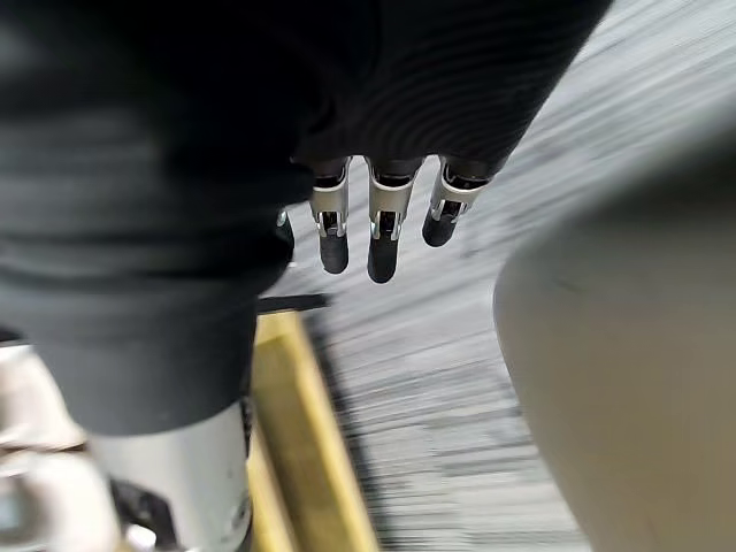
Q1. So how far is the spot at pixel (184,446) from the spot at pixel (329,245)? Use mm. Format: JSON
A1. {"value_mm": 107}

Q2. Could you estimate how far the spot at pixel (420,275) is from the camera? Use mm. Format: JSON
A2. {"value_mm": 582}

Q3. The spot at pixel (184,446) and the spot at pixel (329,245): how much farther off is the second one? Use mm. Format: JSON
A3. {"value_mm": 94}

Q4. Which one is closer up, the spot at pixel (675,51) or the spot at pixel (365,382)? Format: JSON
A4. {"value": "spot at pixel (675,51)"}

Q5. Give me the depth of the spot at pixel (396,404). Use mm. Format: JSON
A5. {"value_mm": 625}

